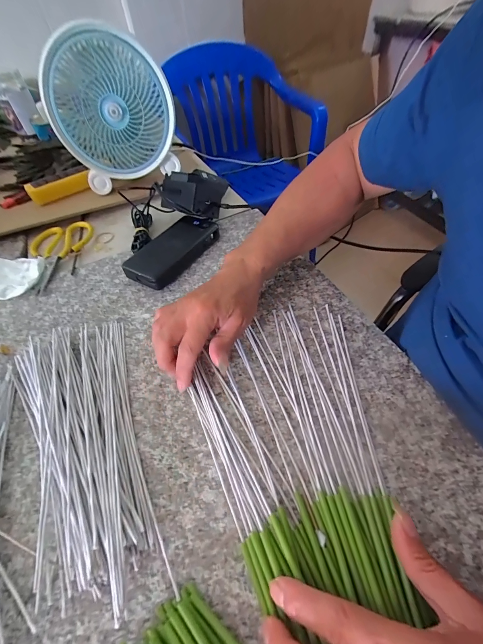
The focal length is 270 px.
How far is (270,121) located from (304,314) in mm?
1344

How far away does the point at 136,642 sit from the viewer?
0.173 meters

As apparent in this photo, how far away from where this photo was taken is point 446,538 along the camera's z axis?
7.94 inches

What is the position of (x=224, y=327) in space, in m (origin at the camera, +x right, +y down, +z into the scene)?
(-0.018, 0.007, 0.283)

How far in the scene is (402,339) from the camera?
308 millimetres

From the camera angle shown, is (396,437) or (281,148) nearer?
(396,437)

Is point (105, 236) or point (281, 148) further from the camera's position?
point (281, 148)

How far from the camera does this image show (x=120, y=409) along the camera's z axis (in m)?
0.280

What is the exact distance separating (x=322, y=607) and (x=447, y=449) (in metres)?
0.170

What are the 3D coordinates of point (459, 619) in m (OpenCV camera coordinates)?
(0.117, 0.161, 0.143)

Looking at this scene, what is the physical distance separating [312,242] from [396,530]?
309 millimetres

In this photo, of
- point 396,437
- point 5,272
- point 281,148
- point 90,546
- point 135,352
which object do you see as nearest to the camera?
point 90,546

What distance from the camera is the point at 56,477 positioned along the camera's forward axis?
0.741ft

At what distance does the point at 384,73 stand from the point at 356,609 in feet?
6.407

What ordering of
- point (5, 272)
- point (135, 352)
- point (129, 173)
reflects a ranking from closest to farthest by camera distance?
point (135, 352) < point (5, 272) < point (129, 173)

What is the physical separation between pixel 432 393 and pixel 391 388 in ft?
0.125

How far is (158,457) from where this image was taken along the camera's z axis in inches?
9.78

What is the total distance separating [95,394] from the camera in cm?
28.5

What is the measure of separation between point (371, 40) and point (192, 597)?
203.9cm

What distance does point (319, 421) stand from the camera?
26.1 centimetres

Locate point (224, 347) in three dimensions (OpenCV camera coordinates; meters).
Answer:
(-0.017, 0.027, 0.275)

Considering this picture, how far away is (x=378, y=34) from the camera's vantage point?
135.5 centimetres

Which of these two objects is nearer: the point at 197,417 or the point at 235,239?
the point at 197,417
